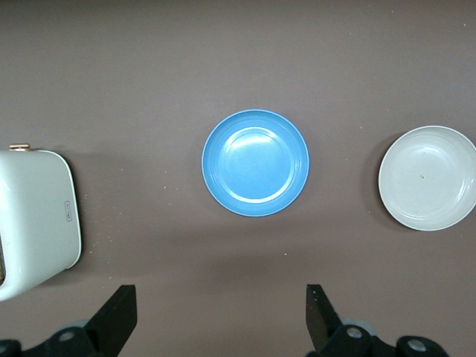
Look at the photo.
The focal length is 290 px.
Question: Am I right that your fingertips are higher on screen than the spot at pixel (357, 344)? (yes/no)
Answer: Yes.

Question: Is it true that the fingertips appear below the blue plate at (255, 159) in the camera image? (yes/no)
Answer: Yes.

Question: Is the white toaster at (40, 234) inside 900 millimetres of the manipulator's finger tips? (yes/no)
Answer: Yes.

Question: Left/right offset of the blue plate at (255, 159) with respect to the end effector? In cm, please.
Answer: Right by 3.8 centimetres.

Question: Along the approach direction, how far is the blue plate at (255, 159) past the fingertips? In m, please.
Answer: 0.390 metres.

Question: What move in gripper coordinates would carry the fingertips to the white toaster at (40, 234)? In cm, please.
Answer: Left by 30.2 centimetres, down by 4.5 centimetres and forward by 27.8 centimetres.

